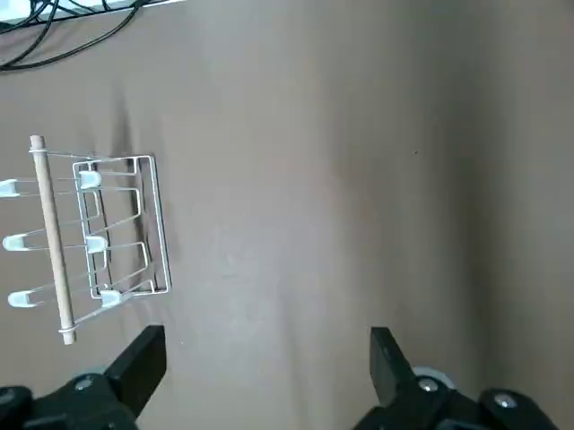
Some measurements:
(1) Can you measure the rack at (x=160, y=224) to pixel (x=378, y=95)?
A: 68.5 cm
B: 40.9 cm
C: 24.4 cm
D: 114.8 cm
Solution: B: 40.9 cm
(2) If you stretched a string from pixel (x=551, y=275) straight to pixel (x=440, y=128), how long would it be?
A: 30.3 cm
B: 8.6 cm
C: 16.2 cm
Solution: A: 30.3 cm
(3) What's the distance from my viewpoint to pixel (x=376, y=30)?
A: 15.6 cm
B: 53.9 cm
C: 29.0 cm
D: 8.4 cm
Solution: B: 53.9 cm
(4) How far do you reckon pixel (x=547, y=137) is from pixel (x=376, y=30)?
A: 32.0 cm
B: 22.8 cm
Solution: A: 32.0 cm
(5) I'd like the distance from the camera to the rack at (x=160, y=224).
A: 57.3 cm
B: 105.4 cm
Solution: A: 57.3 cm
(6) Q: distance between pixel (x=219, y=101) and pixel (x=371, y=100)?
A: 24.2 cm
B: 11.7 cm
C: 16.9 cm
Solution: A: 24.2 cm
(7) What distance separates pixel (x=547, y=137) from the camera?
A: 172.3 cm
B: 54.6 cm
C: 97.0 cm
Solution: B: 54.6 cm
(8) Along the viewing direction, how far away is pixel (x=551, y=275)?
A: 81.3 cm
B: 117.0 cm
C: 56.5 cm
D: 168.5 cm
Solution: C: 56.5 cm
